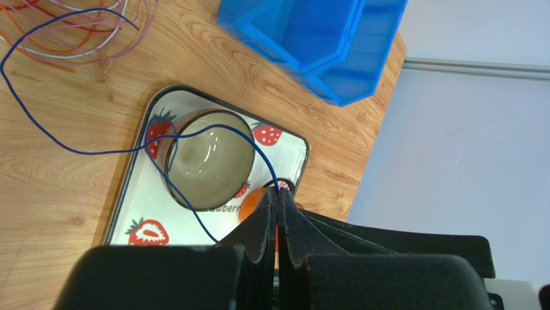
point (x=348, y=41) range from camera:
41 centimetres
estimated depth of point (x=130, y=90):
31 centimetres
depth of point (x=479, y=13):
61 centimetres
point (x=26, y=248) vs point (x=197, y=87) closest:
point (x=26, y=248)
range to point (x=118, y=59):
29 centimetres
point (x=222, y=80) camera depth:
40 centimetres
